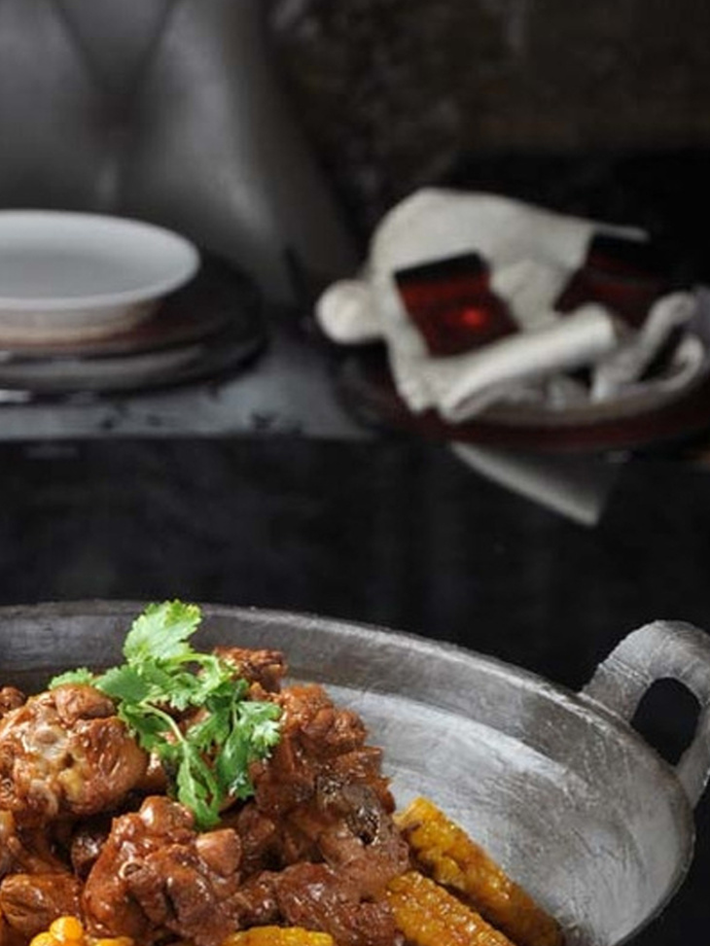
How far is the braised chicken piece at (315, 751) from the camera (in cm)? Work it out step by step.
Edges: (254, 783), (388, 783)
Actual size: about 3.5 cm
Size in the image = 388 - 254 = 134 px
Focal length: about 3840 px
Depth = focal length * actual size / size in the image = 3840 * 3.5 / 134 = 100.3 cm
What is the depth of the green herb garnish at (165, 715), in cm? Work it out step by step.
Edges: (123, 642), (251, 798)
Actual size: about 5.2 cm
Size in the image = sqrt((251 - 123)^2 + (798 - 642)^2) = 202 px
Depth = focal length * actual size / size in the image = 3840 * 5.2 / 202 = 98.9 cm
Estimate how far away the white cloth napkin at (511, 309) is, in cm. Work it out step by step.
Edges: (325, 289), (651, 367)
Actual size: about 14.8 cm
Size in the image = sqrt((651 - 325)^2 + (367 - 289)^2) = 335 px
Depth = focal length * actual size / size in the image = 3840 * 14.8 / 335 = 169.6 cm
